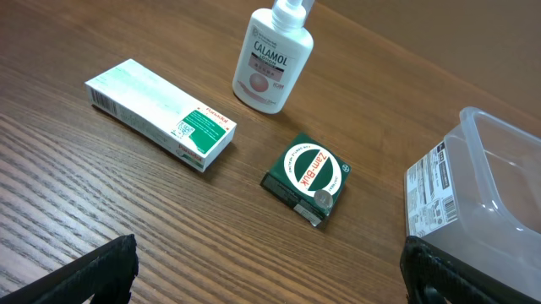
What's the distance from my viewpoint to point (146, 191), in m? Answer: 0.214 m
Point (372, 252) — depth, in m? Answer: 0.247 m
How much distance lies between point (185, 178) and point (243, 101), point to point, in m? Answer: 0.116 m
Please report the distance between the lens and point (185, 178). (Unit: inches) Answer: 9.1 in
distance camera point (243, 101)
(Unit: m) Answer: 0.305 m
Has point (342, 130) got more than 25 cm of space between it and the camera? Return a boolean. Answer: true
